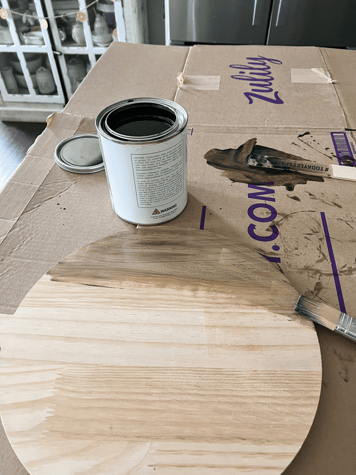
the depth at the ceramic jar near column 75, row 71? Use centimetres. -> Approximately 186.1 cm
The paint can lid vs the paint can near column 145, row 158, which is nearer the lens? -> The paint can
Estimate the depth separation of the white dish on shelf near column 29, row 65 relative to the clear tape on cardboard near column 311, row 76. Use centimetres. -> Approximately 85.0 cm
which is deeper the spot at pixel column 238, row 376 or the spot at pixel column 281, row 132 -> The spot at pixel column 281, row 132
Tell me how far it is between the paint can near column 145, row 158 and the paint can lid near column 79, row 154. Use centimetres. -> Approximately 21.2 cm
